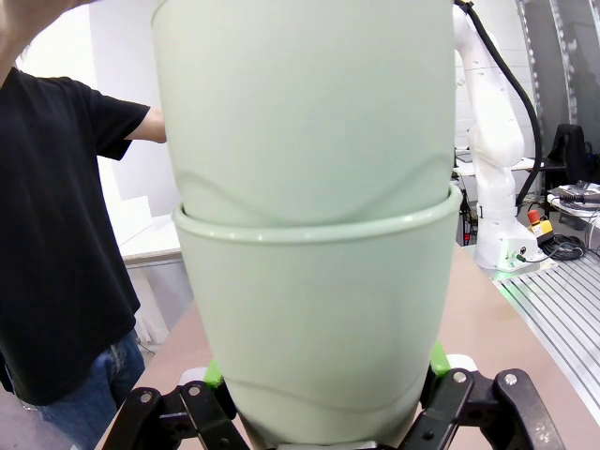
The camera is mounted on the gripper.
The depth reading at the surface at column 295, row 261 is 6.5 centimetres.
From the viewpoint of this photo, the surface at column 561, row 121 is 278.6 centimetres away.
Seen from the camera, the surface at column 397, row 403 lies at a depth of 8.9 centimetres.
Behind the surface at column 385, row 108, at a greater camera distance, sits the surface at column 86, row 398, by 45.0 centimetres.
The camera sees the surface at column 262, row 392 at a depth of 8.5 centimetres.
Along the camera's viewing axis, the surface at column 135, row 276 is 196.4 centimetres out.
